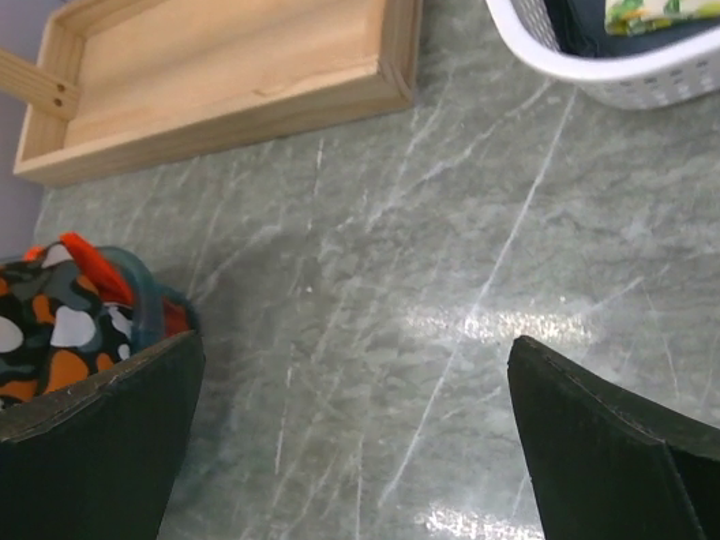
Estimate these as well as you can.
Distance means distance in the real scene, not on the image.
> Straight-line distance, the point at column 525, row 537 to the point at column 593, row 22?
31.5 cm
> Estimate the distance between the camera and the point at column 107, row 210.
64.9 cm
> Estimate how far from the lens the point at column 593, row 22 is.
32.9 cm
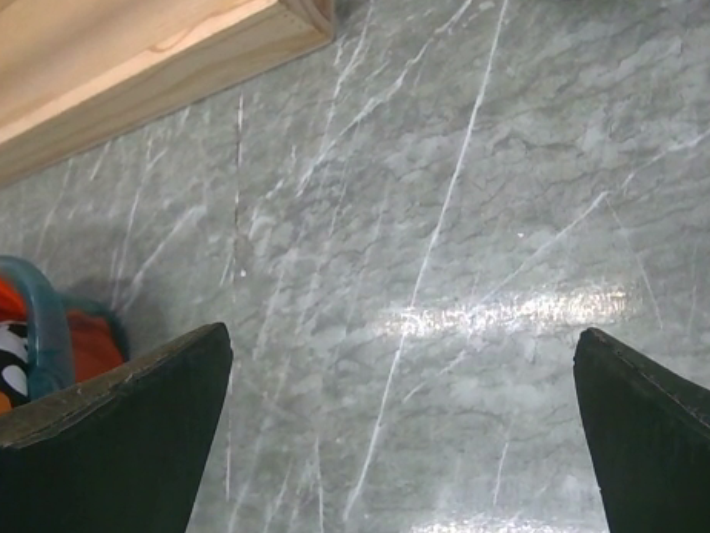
> Straight-line distance, the point at column 389, row 311 to the point at column 489, row 17?
17.4 cm
> Estimate the distance between the camera and the point at column 389, row 311.
34.2 cm
> Estimate how far from the lens the point at column 630, row 6 is.
28.1 cm
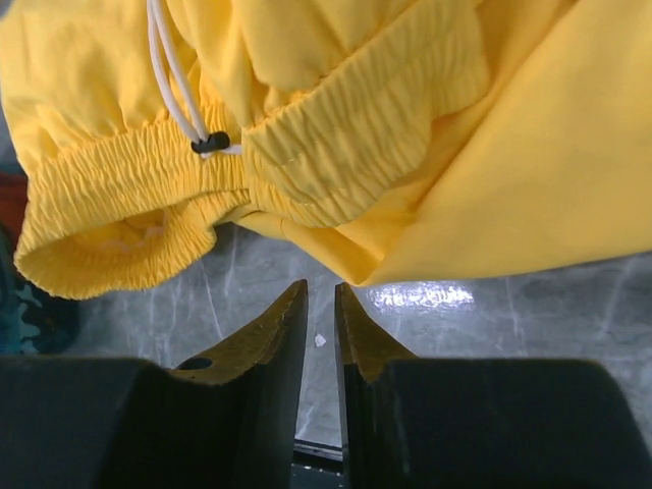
> Straight-line distance, the point at column 478, row 313 to the point at column 260, row 214?
12.6 cm
> Estimate the distance between the camera and the point at column 260, row 214.
22.0 cm
> Estimate how far from the lens the point at column 424, row 271 is.
15.9 cm
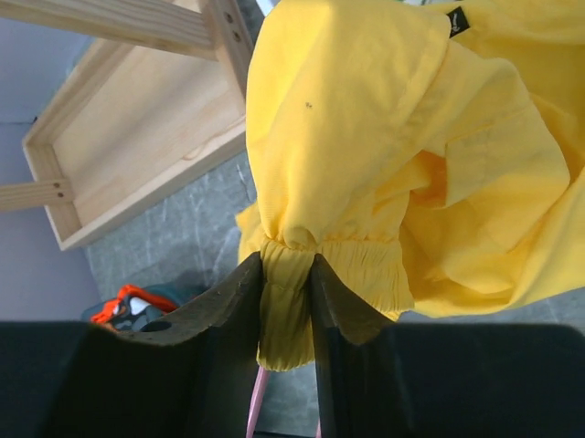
> Straight-line distance, the point at column 486, row 309 to the point at column 208, row 63?
41.8 cm
> Estimate the distance between the camera and the point at column 292, row 255.
12.7 cm
> Estimate how far from the lens the point at column 208, row 63 is.
45.8 cm
